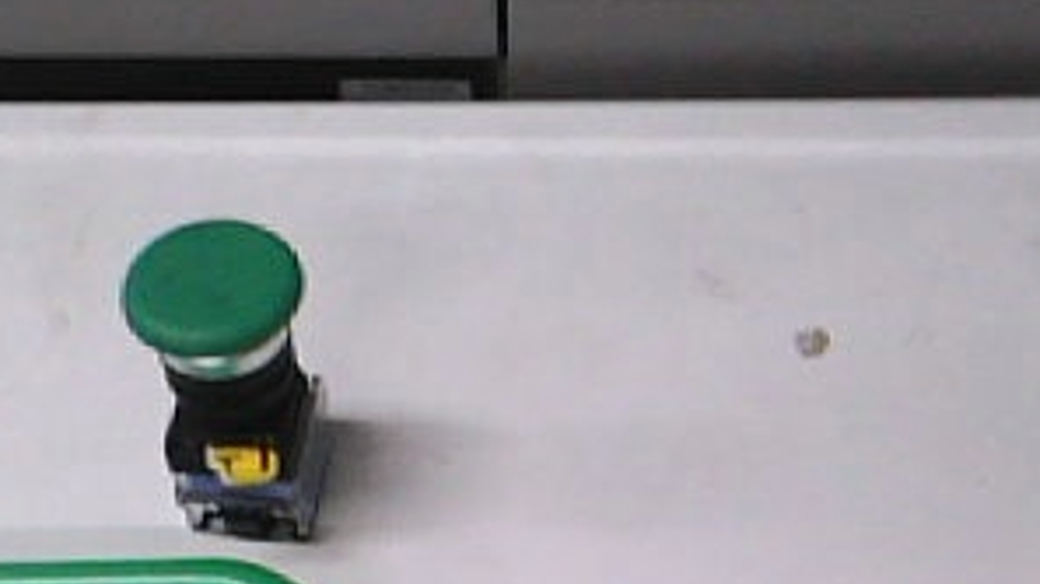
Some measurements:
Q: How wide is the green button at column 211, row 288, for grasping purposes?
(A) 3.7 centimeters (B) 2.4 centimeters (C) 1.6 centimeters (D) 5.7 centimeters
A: (A)
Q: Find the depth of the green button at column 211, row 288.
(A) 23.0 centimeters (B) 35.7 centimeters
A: (B)
